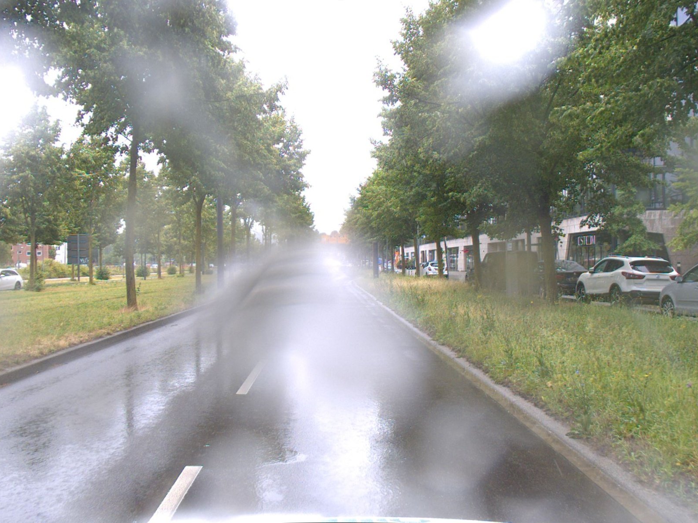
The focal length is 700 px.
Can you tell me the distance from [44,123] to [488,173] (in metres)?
30.2

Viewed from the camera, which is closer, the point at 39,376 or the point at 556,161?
the point at 39,376

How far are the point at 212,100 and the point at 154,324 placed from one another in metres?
7.38

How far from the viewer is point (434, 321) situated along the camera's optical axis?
52.9 feet

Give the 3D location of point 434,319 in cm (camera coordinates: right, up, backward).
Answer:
(194, -126, -1611)

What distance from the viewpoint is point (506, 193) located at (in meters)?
21.2

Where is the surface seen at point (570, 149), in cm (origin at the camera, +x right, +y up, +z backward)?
(531, 256, -1694)

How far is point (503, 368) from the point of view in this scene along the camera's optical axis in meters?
9.08

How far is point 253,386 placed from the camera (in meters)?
8.69

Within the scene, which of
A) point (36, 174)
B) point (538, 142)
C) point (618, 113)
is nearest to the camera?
point (618, 113)

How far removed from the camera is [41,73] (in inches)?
476

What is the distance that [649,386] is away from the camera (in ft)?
21.1

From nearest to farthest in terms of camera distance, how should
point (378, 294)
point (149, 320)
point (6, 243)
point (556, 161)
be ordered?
point (149, 320)
point (556, 161)
point (378, 294)
point (6, 243)

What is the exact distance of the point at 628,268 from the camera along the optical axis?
20466 mm

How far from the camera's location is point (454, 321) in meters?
14.1

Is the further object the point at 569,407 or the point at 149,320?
the point at 149,320

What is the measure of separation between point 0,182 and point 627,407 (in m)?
39.1

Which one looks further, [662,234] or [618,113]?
[662,234]

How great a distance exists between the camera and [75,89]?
751 inches

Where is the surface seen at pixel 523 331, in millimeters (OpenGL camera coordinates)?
(2866, -1102, -11629)

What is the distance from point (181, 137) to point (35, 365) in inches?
472

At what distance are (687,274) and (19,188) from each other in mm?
33234

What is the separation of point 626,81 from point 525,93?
517cm
